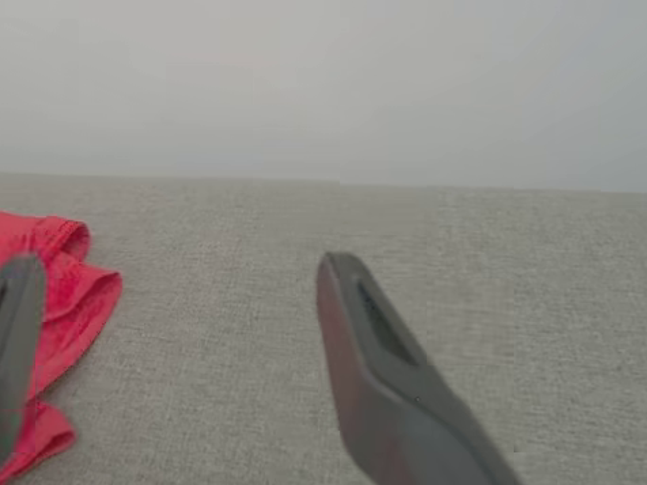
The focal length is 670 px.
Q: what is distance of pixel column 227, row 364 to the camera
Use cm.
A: 29.8 cm.
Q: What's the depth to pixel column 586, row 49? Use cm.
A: 50.8 cm.
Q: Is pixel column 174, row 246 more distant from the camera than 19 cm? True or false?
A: True.
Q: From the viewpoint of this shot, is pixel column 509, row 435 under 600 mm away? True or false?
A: True.
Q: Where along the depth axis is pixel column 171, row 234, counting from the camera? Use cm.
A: 37.4 cm.
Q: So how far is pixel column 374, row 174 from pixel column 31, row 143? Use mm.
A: 307 mm.
